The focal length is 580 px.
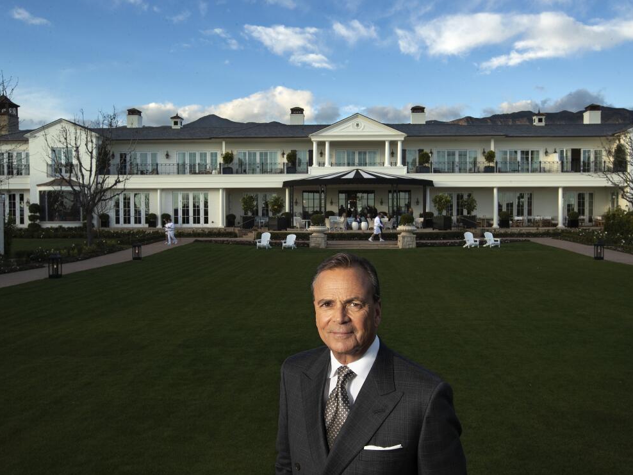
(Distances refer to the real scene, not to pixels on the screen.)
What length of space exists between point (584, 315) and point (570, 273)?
22.7 feet

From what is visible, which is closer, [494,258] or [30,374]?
[30,374]

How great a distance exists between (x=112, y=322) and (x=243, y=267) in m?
9.18

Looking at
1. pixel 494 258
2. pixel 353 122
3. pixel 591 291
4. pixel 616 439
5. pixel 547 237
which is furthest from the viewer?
pixel 353 122

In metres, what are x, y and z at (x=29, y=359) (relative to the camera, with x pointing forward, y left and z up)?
(7.72, 3.74, -1.59)

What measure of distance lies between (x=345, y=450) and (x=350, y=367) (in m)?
0.32

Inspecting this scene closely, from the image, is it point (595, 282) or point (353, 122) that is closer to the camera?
point (595, 282)

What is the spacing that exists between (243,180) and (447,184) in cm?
1429

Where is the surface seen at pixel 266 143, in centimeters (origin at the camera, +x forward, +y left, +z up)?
(4401, 373, 709)

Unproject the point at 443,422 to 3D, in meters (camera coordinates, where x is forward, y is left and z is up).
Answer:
(2.18, -0.48, -0.69)

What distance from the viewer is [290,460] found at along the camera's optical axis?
2.52 metres

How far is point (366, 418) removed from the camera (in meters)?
2.23

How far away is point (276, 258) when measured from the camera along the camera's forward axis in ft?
75.0

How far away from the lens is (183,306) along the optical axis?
38.1 feet

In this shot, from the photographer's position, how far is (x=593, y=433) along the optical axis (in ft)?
16.8

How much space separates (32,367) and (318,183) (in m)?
29.1

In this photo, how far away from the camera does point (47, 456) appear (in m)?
4.84

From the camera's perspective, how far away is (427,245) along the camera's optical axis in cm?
2907

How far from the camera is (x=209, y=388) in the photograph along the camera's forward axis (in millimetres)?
6449

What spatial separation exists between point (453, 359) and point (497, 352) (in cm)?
75

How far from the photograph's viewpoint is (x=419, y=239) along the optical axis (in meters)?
30.2

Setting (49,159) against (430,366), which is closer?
(430,366)

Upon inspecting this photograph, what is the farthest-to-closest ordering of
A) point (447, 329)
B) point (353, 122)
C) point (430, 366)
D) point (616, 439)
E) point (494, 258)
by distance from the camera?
point (353, 122) > point (494, 258) > point (447, 329) > point (430, 366) > point (616, 439)
